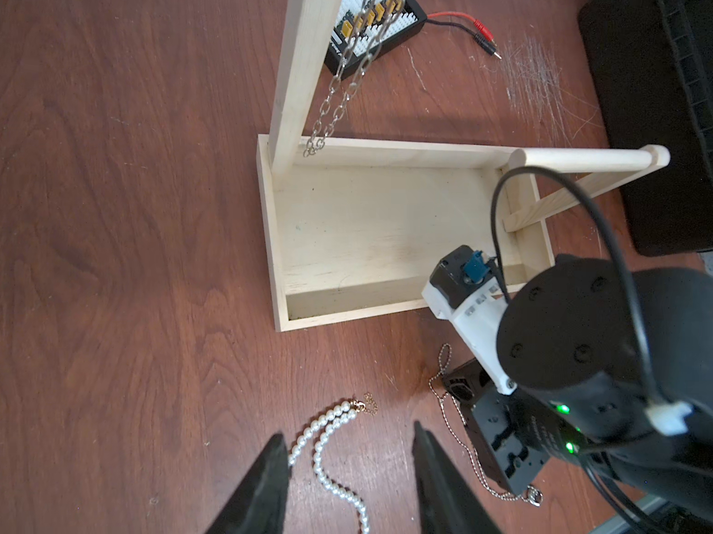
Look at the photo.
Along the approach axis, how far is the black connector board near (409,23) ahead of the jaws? 14.8 inches
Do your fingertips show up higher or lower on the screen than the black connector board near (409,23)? lower
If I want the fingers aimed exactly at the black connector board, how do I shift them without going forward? 2.5 inches to the right; 6.4 inches up
